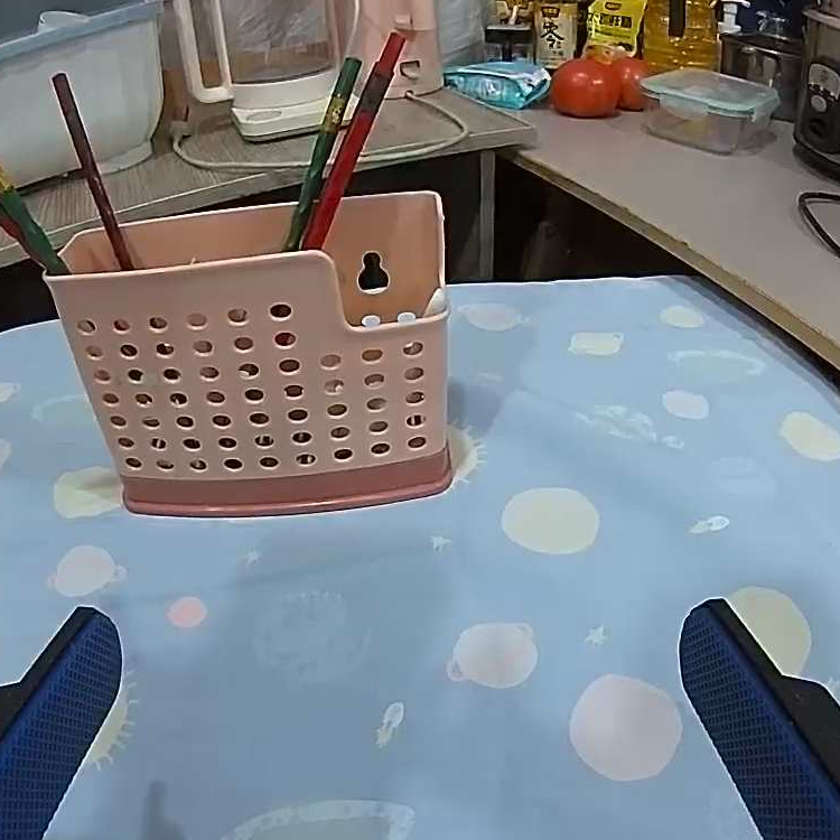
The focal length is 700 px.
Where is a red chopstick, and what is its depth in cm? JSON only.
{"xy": [394, 45], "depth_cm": 27.3}
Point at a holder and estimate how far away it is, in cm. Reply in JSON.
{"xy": [239, 383], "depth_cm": 31.5}
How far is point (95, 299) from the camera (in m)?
0.286
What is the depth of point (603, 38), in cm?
89.4
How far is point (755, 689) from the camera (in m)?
0.077
